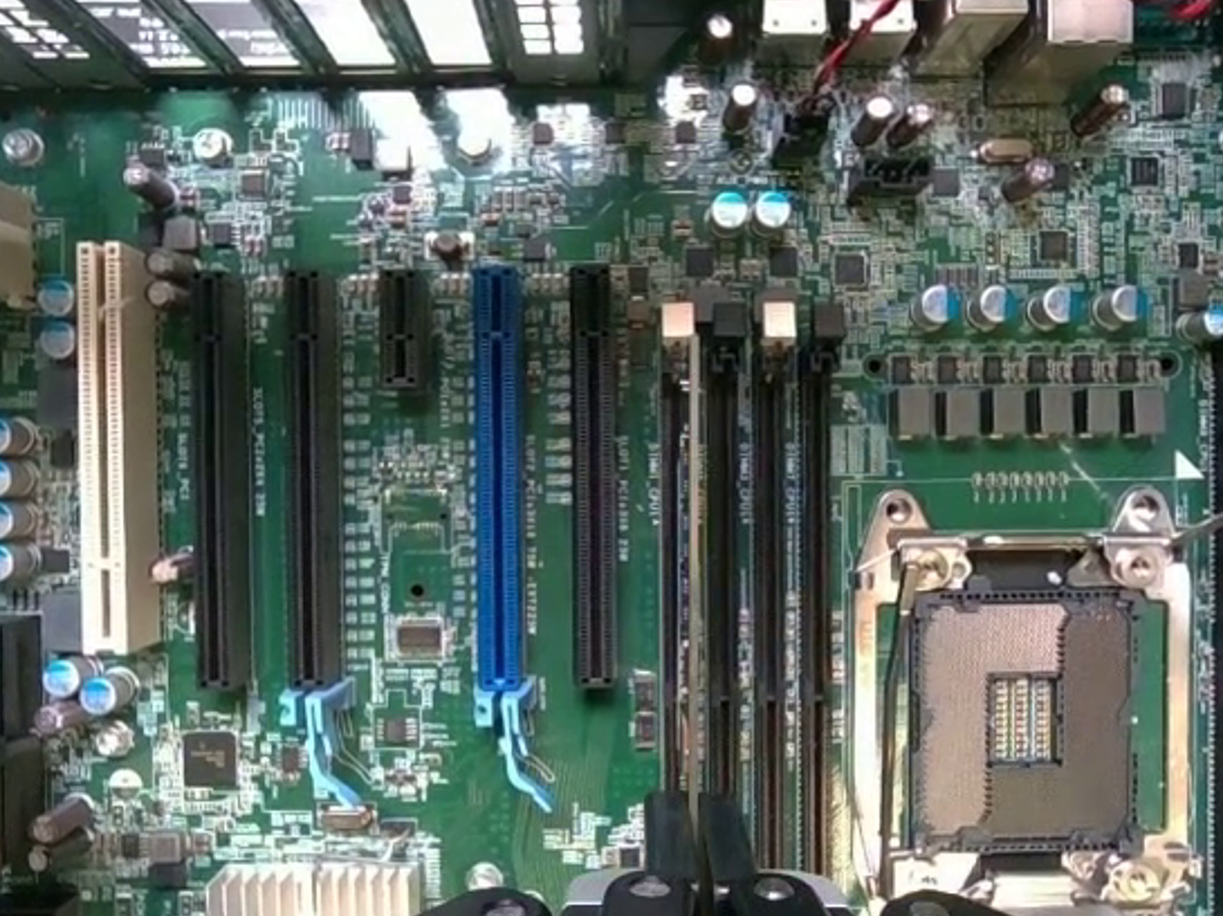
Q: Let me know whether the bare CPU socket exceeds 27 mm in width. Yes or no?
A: yes
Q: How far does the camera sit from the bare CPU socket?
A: 198 mm
